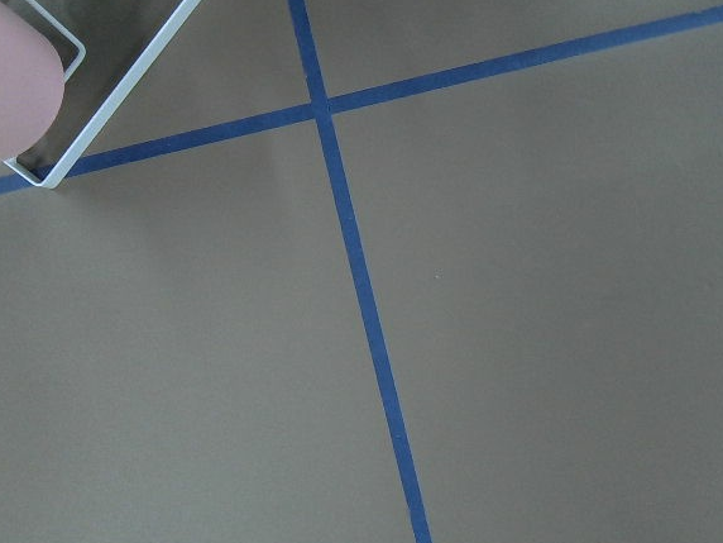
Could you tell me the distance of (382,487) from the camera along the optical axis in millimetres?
364

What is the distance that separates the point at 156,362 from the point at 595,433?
0.899 ft

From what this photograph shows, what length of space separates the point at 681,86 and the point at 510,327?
17.8 centimetres

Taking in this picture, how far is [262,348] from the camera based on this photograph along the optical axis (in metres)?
0.361

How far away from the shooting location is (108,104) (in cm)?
34.4

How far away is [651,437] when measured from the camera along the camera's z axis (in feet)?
1.182

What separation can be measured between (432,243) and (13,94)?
0.230m

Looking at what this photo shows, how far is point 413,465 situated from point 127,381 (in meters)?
0.184

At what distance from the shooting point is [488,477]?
0.363 metres

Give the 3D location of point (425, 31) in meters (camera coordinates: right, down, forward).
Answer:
(0.038, -0.144, 0.351)

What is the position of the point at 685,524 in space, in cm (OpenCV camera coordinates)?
(20.3, 15.8, 36.2)

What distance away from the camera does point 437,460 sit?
363mm

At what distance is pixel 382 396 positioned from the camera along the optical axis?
1.186 feet

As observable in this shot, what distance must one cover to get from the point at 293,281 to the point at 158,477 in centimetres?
14.8

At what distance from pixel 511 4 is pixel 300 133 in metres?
0.148

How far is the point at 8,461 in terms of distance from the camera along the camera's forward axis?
0.367 meters

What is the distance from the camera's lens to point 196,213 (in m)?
0.358

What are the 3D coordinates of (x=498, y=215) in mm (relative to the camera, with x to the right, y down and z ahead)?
(83, -34, 355)
